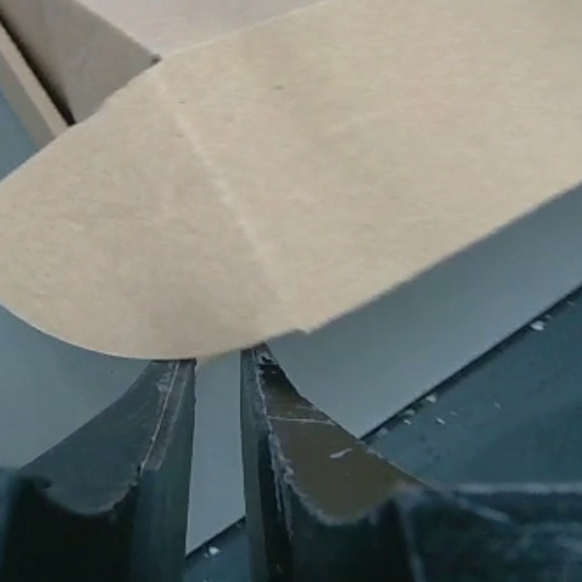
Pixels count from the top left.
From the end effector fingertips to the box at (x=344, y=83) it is 6 centimetres.
